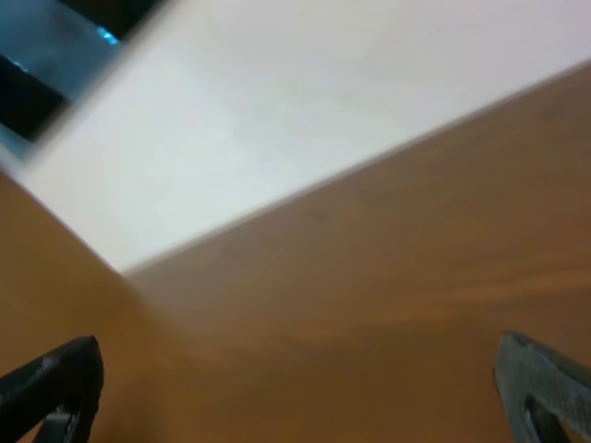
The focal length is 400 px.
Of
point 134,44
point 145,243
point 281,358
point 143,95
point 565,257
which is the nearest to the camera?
point 565,257

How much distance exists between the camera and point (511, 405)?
0.281 feet

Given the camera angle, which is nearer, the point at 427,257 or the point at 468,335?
the point at 468,335

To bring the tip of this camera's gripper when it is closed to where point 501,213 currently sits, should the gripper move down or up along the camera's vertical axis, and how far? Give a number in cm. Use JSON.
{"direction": "up", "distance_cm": 4.2}

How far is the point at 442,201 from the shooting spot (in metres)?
0.43

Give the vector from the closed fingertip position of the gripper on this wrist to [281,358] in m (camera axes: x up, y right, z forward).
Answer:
(-0.102, -0.014, 0.303)

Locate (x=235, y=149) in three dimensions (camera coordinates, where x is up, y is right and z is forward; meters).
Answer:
(0.123, -0.101, 0.681)

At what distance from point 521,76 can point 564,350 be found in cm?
35.9

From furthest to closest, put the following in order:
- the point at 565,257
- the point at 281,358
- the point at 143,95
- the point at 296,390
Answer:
the point at 143,95 > the point at 281,358 > the point at 296,390 > the point at 565,257

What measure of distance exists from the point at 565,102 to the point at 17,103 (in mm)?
965

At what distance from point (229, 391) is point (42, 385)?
362 millimetres

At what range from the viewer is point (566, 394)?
0.221 ft

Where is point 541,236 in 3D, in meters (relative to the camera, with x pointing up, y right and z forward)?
(-0.012, 0.196, 0.316)

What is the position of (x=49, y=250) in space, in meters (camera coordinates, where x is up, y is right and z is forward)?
(-0.071, -0.606, 0.980)

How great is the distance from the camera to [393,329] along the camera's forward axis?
338mm

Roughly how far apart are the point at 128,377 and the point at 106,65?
51.8cm

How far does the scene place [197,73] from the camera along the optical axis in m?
0.62

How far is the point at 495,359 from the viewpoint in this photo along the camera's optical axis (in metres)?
0.26

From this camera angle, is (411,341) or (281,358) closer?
(411,341)

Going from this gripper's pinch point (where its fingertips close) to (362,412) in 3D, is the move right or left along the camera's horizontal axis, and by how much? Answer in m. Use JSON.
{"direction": "right", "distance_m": 0.050}

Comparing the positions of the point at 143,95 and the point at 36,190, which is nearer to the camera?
the point at 143,95

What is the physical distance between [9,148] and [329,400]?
960 millimetres

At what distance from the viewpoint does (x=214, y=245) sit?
79.0 centimetres

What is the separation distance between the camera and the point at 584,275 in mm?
269

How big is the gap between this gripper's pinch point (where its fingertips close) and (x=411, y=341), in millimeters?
248

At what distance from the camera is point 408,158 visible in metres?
0.55

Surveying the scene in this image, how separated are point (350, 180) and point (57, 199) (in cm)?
72.7
